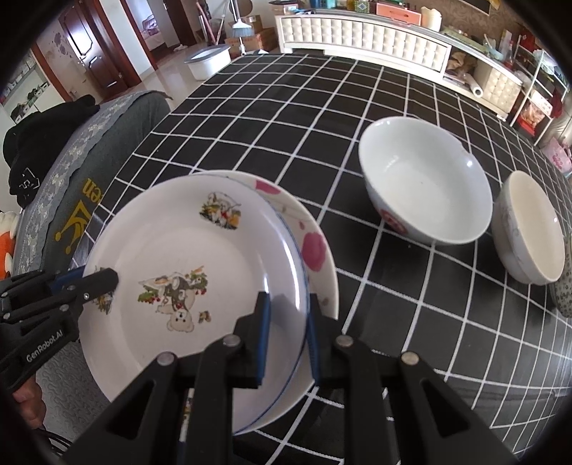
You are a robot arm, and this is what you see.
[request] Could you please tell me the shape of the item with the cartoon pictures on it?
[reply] It is round.
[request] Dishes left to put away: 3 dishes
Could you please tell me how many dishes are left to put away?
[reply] There are 3 dishes left to put away.
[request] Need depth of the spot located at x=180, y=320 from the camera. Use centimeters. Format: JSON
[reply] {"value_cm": 12.8}
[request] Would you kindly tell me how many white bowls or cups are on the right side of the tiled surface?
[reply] There are two.
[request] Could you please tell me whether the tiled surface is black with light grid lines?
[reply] Yes, the tiled surface is black with light grid lines.
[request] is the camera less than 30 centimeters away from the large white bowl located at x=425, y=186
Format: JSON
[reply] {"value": true}
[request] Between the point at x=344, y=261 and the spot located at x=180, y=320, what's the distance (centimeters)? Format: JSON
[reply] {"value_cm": 12.5}
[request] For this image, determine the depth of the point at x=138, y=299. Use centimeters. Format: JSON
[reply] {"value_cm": 13.4}
